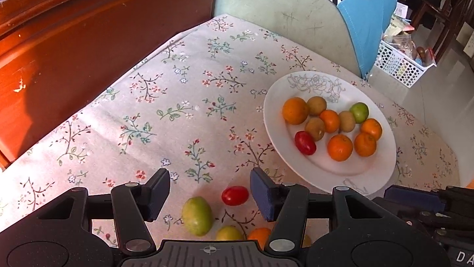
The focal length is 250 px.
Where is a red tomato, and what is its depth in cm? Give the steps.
Position in the image: (235, 195)
Edge pixels: (235, 185), (235, 206)
Size in the image = 206 - 185 = 21 px
Real size ≈ 2.0 cm
Depth = focal length * real size / size in the image = 250 * 2.0 / 21 = 23.8 cm
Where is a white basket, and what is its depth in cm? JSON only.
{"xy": [401, 64], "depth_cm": 97.0}
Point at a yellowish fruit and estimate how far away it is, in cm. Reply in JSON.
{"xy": [228, 232], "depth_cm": 19.4}
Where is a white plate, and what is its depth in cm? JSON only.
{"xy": [342, 167], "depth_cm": 26.1}
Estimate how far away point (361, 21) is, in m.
0.32
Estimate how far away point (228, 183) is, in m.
0.25
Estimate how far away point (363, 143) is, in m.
0.26
